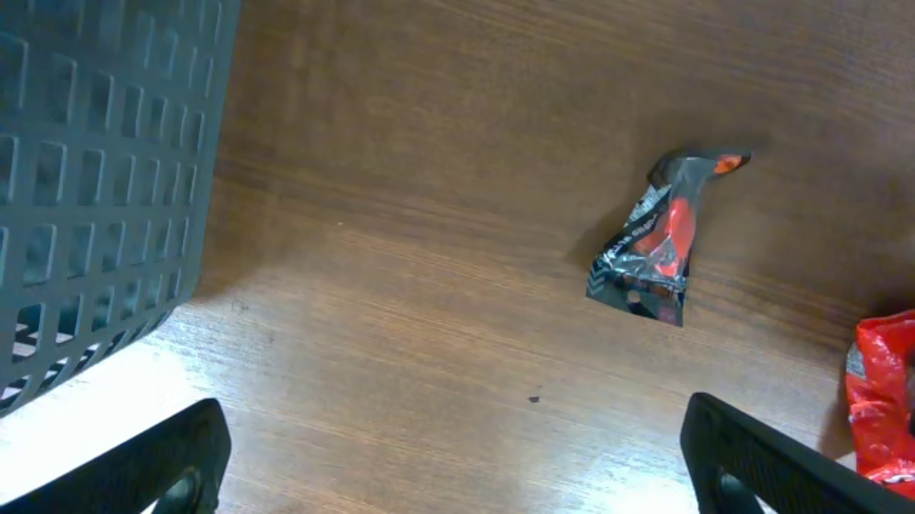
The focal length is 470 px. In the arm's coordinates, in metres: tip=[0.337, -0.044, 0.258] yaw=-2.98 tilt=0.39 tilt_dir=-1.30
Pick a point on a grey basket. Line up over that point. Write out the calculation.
Grey basket: at (116, 63)
Spot straight below the gripper: (472, 279)
Error right in the picture ≈ -0.174 m
Error up in the picture ≈ 0.119 m
Picture right, in the arm's axes = (cos(yaw), sin(yaw)) = (cos(-2.98), sin(-2.98)) = (-0.987, -0.161)
Picture up, in the arm's axes = (-sin(yaw), cos(yaw)) = (0.161, -0.987)
Move = error right · picture right + error up · picture up = -0.174 · (-0.987, -0.161) + 0.119 · (0.161, -0.987) = (0.191, -0.089) m
Target = tip + move = (0.337, -0.044) + (0.191, -0.089) = (0.528, -0.133) m
Distance to move = √(0.191² + (-0.089)²) = 0.211 m
Lined up before moving (within 0.02 m)? 0.211 ≥ 0.02, so no
